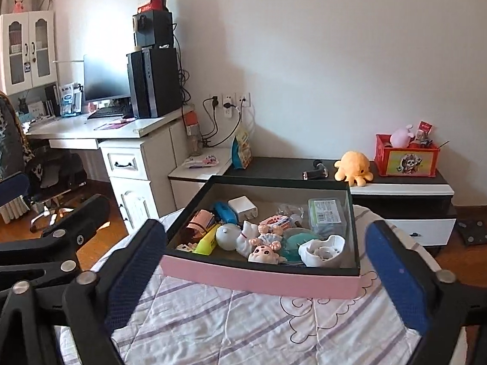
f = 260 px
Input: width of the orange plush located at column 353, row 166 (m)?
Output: Looks like 0.16 metres.
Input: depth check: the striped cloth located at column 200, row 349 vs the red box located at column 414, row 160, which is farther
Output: It's the red box.
